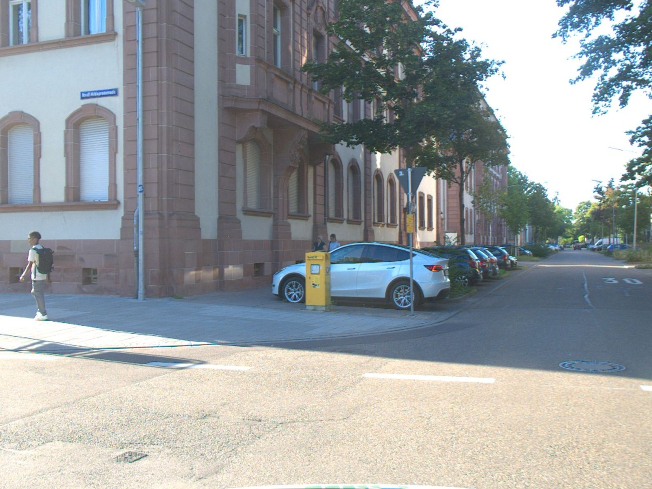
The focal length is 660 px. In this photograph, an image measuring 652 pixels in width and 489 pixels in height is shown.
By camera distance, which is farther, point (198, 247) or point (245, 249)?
point (245, 249)

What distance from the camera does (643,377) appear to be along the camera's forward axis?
7.36m

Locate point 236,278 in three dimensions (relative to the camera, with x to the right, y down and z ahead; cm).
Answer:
(-273, 97, 2013)

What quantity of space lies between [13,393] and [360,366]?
3.98m

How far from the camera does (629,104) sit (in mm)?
21409

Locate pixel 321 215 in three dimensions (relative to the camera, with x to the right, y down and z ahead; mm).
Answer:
(-174, -1161, 27342)

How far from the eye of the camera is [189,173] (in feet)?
58.3

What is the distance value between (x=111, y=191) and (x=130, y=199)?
0.77 metres

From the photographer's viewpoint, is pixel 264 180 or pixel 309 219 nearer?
pixel 264 180

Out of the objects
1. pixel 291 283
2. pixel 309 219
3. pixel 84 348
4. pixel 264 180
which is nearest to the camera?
pixel 84 348

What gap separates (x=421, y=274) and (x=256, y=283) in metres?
7.29

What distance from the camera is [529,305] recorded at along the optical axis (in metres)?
16.8

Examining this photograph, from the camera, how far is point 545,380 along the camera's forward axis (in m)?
7.23

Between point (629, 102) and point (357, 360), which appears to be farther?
point (629, 102)

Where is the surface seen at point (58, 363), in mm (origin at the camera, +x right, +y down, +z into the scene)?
(-3572, 1511, 8759)

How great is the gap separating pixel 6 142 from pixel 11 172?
83 cm

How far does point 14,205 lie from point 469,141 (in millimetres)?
22100

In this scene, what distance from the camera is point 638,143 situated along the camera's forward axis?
99.8 ft

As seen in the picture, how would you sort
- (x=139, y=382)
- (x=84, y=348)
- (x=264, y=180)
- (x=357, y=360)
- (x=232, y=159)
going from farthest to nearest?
(x=264, y=180), (x=232, y=159), (x=84, y=348), (x=357, y=360), (x=139, y=382)

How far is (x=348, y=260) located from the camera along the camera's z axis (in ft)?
55.1

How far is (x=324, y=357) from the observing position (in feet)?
29.5

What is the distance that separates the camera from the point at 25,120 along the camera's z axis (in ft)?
62.0

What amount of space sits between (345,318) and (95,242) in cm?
805
